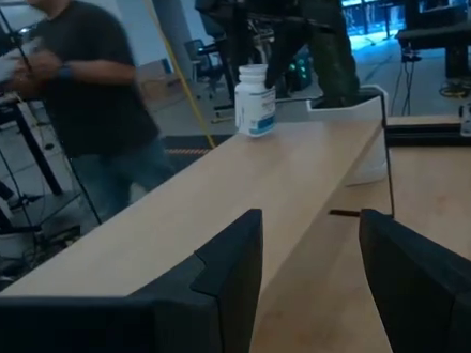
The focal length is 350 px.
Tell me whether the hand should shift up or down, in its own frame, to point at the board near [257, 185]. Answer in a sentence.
Move down.
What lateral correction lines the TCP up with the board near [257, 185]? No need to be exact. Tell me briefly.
0.03 meters left, roughly.
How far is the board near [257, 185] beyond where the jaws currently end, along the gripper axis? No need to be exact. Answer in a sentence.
I'd say 0.21 meters.
